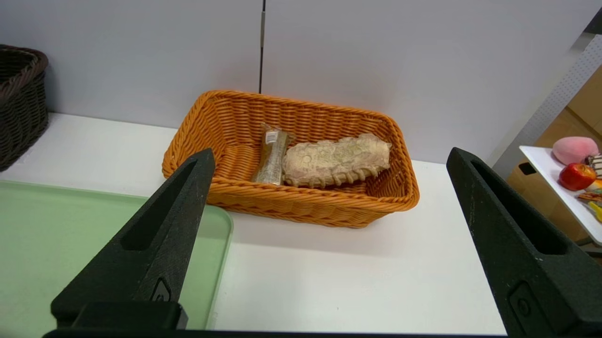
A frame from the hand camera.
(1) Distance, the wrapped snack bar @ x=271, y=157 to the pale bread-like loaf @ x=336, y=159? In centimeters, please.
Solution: 8.7 cm
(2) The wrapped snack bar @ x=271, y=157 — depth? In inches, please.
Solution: 16.3 in
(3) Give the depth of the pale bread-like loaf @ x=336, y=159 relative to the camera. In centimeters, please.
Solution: 41.6 cm
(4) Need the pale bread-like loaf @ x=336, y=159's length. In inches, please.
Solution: 5.7 in
